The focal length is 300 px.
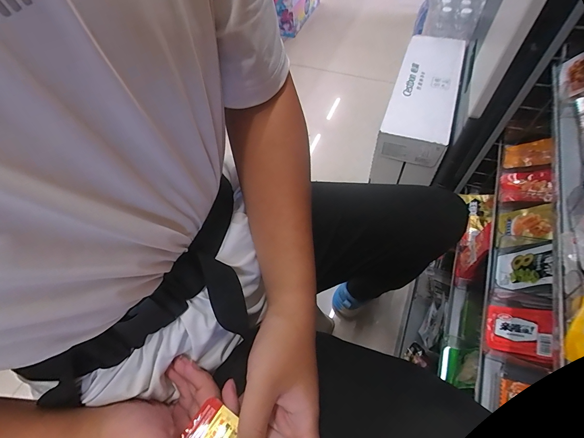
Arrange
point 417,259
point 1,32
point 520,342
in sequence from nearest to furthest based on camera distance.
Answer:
1. point 1,32
2. point 520,342
3. point 417,259

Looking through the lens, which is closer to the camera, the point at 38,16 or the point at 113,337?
the point at 38,16

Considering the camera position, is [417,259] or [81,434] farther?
[417,259]

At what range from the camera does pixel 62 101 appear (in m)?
0.150

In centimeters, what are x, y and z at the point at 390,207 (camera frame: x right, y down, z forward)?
(18.3, -2.1, 56.1)

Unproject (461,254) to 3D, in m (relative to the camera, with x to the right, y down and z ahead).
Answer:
(0.387, 0.081, 0.691)

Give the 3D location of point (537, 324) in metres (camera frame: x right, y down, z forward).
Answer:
(0.348, 0.149, 0.428)

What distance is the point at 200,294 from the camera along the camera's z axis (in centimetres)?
28.7

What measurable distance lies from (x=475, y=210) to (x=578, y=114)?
1.132 ft

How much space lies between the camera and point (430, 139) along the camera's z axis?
822 mm

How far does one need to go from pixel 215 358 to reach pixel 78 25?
0.930 feet

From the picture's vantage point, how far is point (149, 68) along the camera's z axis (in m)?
0.178

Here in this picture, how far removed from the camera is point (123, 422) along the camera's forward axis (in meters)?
0.236

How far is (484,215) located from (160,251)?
78.1cm

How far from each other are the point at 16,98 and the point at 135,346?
0.209m

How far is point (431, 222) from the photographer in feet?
1.726

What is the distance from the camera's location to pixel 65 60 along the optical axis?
14.3 cm

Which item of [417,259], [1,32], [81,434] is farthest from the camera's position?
[417,259]

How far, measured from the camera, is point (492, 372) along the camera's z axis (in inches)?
17.70

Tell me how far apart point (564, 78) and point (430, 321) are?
0.527m

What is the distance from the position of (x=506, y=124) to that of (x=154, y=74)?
729mm

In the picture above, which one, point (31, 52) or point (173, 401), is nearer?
point (31, 52)

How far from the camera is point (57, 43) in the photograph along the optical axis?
13.8cm
